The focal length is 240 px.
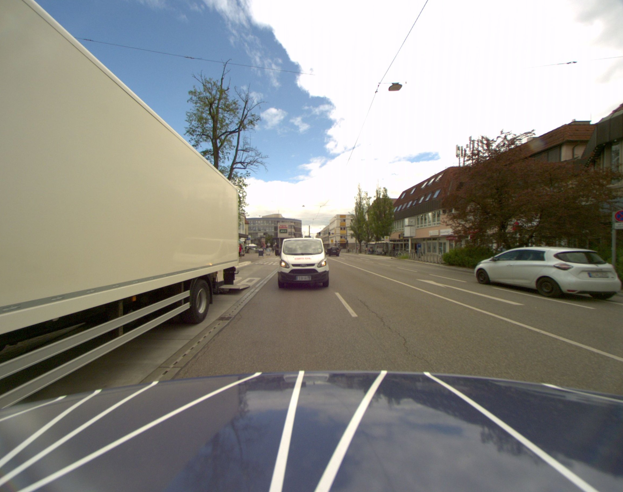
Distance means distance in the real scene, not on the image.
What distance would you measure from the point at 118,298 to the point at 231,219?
15.5ft

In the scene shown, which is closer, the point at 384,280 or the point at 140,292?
the point at 140,292

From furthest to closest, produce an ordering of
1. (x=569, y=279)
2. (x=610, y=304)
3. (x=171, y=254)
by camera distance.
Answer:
(x=569, y=279), (x=610, y=304), (x=171, y=254)

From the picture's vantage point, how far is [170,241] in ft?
12.3

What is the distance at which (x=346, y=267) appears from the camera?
19.6 m

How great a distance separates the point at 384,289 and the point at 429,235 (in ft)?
110

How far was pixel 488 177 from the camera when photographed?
45.8ft

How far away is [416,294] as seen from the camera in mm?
8351

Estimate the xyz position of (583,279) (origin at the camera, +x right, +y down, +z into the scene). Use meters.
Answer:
(7.05, 0.89, 6.65)

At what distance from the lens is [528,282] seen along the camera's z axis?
8.18 metres

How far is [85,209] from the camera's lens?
89.7 inches

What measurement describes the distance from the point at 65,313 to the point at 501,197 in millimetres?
19436

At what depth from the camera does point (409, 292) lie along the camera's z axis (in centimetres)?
885

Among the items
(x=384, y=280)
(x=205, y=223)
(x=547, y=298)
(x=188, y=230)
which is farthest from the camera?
(x=384, y=280)

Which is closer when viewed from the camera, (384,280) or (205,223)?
(205,223)

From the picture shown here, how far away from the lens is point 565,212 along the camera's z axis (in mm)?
11006

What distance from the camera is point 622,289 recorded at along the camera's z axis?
19.8ft

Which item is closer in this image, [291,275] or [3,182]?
[3,182]

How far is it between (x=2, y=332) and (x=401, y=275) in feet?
47.3

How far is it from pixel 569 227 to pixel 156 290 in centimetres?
1477

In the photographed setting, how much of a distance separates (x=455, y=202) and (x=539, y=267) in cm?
1047

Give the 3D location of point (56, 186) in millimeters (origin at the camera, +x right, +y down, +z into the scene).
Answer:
(-2188, -511, 1999)

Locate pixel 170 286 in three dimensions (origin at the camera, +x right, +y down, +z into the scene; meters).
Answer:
(-2.23, 0.64, 3.73)
